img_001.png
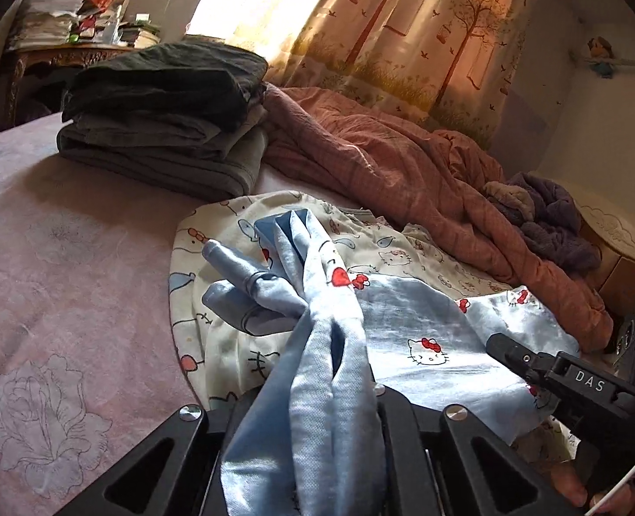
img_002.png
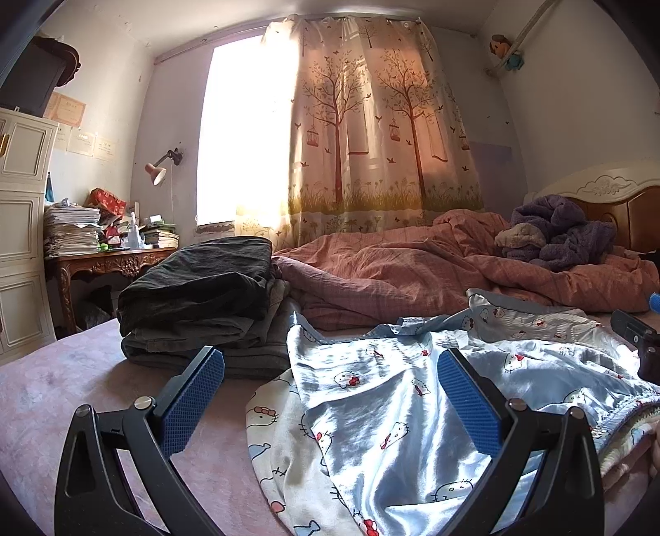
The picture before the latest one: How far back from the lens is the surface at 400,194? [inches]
17.5 inches
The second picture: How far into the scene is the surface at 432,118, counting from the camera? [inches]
50.9 inches
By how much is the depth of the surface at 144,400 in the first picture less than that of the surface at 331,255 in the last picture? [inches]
36.5 inches
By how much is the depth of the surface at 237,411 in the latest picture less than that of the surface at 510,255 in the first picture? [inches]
10.2 inches
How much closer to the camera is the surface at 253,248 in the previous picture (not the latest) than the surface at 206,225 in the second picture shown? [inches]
48.4 inches
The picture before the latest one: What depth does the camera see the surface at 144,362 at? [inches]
4.3 inches
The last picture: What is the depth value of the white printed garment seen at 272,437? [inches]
7.1 inches
